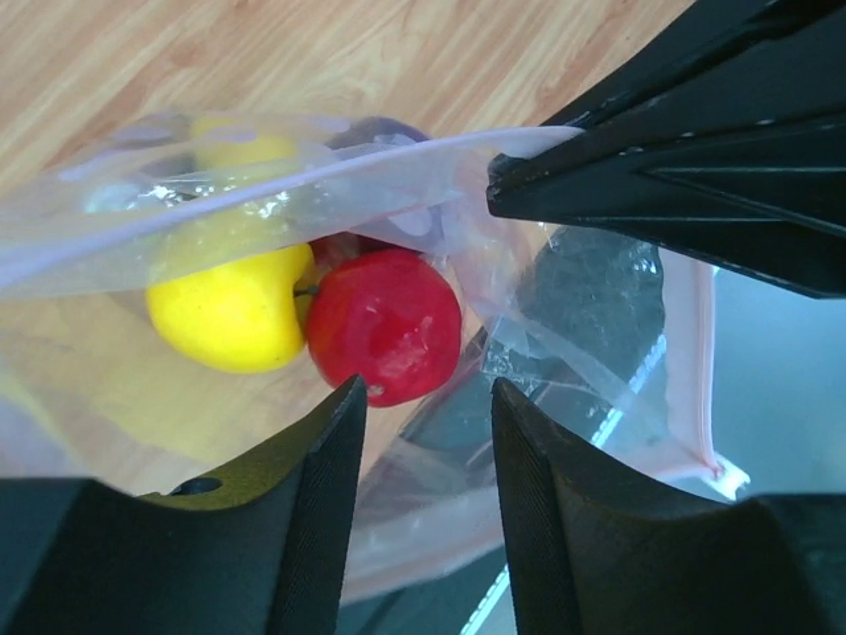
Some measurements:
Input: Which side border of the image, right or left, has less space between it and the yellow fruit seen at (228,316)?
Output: Left.
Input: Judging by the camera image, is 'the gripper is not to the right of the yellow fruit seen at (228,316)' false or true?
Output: False.
